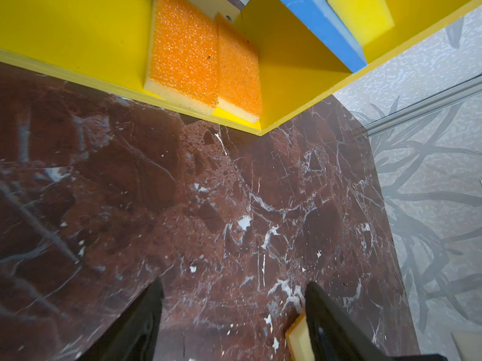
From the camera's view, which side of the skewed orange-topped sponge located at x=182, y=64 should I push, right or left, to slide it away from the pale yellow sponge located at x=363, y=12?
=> right
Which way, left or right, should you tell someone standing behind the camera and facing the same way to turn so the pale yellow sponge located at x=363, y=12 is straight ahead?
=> right
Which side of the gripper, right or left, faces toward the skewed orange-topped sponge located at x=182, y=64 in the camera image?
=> left
